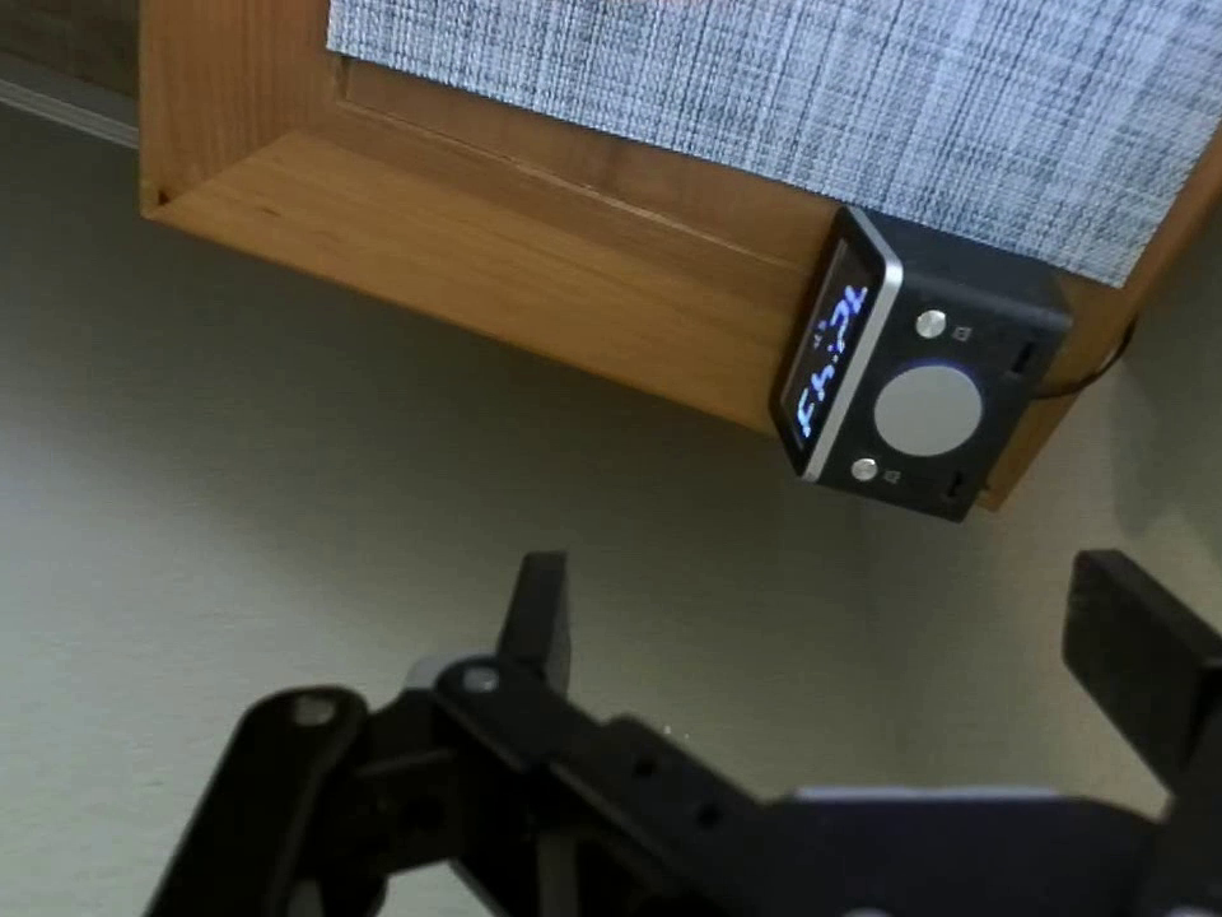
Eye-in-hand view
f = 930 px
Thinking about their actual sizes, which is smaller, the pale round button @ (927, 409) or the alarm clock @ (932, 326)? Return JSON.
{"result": "pale round button"}
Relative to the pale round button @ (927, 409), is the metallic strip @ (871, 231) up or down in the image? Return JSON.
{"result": "up"}
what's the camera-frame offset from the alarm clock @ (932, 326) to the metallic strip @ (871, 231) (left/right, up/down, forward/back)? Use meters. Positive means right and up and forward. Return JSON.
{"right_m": -0.017, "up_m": 0.037, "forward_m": 0.016}
